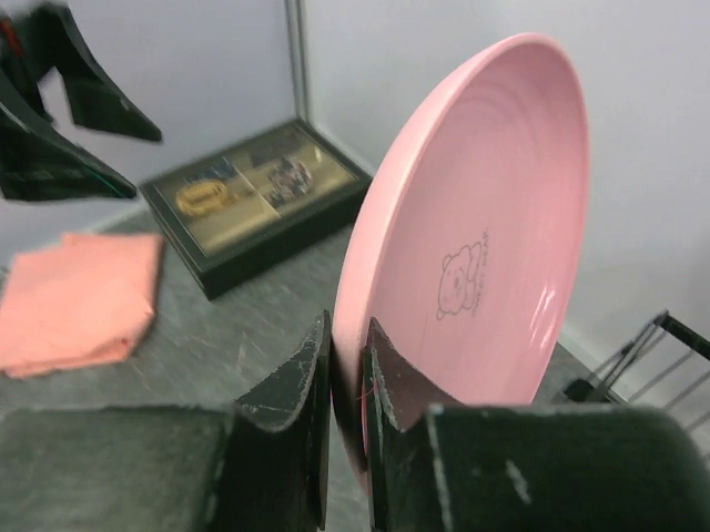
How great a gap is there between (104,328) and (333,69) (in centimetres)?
60.9

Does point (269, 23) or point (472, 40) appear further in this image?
point (269, 23)

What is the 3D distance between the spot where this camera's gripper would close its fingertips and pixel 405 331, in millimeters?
30

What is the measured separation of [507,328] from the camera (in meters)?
0.240

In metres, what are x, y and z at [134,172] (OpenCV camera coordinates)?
(-0.423, -0.184, 0.836)

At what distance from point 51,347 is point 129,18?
513 mm

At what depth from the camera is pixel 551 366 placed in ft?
2.070

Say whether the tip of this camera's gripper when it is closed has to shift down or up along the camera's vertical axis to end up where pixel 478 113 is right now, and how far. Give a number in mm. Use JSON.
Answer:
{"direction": "up", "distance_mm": 80}

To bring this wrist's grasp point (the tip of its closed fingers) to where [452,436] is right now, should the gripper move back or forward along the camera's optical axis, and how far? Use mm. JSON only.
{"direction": "back", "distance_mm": 113}

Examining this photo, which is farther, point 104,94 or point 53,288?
point 53,288

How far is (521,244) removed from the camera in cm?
23.1

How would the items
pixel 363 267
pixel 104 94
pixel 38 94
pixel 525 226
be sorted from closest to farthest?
1. pixel 363 267
2. pixel 525 226
3. pixel 38 94
4. pixel 104 94

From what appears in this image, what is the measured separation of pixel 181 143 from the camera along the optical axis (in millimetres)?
856

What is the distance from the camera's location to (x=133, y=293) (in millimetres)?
671

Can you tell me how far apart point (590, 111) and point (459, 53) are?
19.7cm

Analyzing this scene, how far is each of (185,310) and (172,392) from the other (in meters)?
0.134

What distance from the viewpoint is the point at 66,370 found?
618mm

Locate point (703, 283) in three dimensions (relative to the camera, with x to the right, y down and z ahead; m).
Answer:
(0.390, 0.018, 0.476)

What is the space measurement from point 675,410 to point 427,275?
0.602 metres

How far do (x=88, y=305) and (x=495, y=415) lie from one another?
0.754 m

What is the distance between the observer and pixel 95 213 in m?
0.807

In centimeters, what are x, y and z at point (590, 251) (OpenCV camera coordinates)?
(31.6, -2.1, 57.2)

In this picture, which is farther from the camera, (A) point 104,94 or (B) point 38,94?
(A) point 104,94

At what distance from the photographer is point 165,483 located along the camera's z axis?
3.1 cm

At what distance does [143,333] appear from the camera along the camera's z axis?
0.653 m

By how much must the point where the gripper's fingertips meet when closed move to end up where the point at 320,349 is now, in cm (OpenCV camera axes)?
(-0.7, 0.1, -3.7)

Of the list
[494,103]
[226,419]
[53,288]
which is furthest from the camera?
[53,288]
